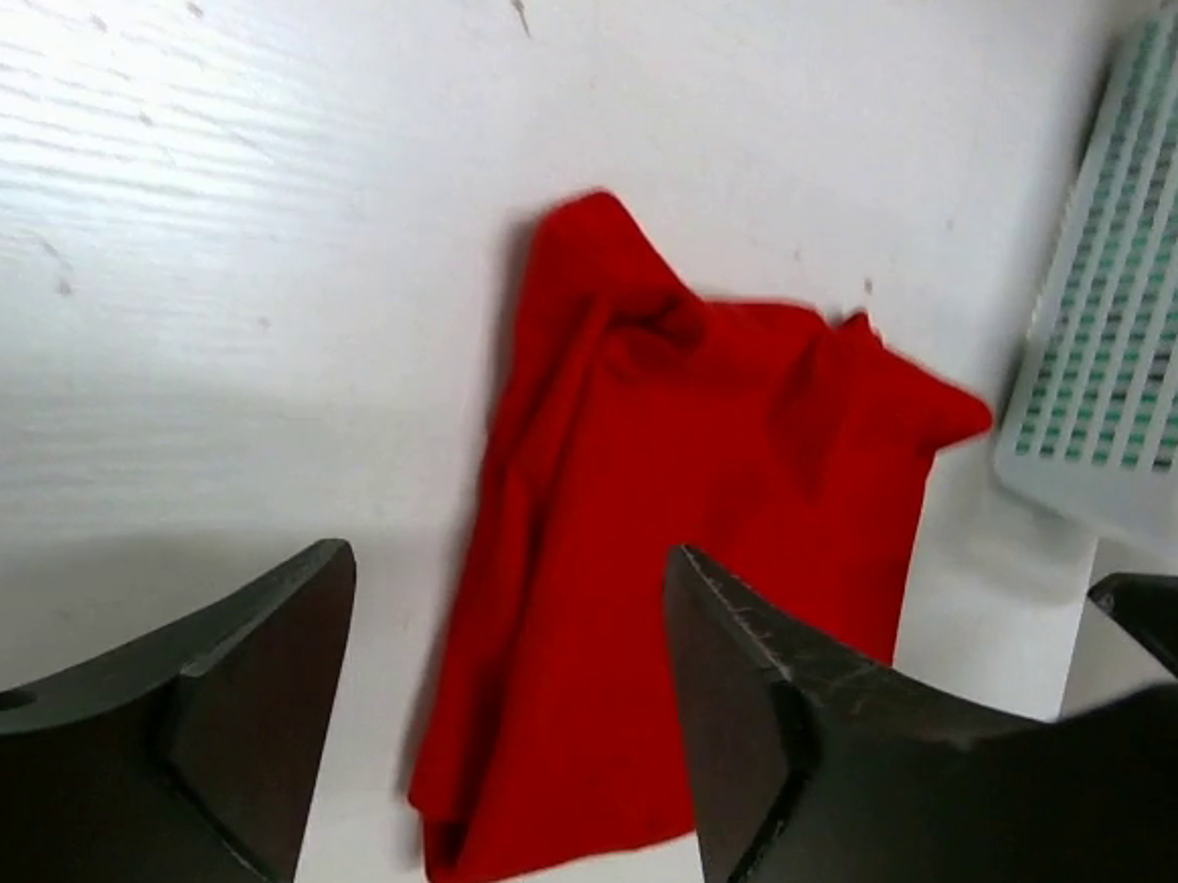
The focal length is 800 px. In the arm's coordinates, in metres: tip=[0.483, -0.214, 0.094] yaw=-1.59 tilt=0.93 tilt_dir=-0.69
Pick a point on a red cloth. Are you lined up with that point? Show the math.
Red cloth: at (758, 434)
Spot straight below the gripper: (320, 486)
Offset right in the picture ≈ 0.160 m
Offset up in the picture ≈ 0.001 m
Picture right, in the arm's axes = (cos(yaw), sin(yaw)) = (cos(-1.59), sin(-1.59)) = (-0.019, -1.000)
Picture up, in the arm's axes = (-sin(yaw), cos(yaw)) = (1.000, -0.019)
Move = offset right × picture right + offset up × picture up = 0.160 × (-0.019, -1.000) + 0.001 × (1.000, -0.019) = (-0.002, -0.160) m
New position = tip + move = (0.483, -0.214) + (-0.002, -0.160) = (0.481, -0.374) m
Distance to move = √((-0.002)² + (-0.160)²) = 0.160 m
Lined up (within 0.02 m)? 0.160 ≥ 0.02, so no
